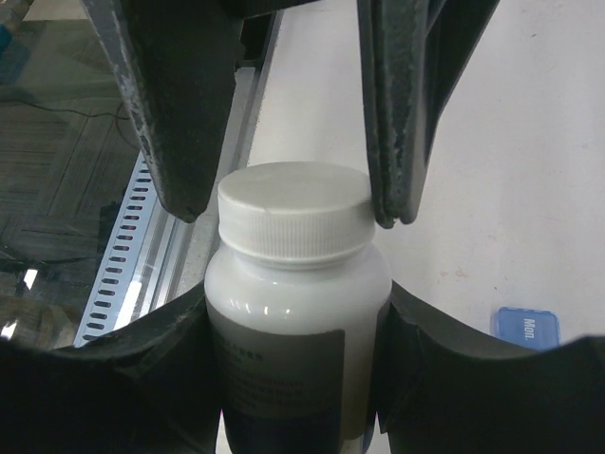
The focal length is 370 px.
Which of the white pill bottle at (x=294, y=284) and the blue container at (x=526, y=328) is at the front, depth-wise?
white pill bottle
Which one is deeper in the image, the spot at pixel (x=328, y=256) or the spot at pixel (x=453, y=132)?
spot at pixel (x=453, y=132)
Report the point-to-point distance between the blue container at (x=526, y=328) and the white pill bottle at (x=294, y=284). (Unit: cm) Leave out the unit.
24.2
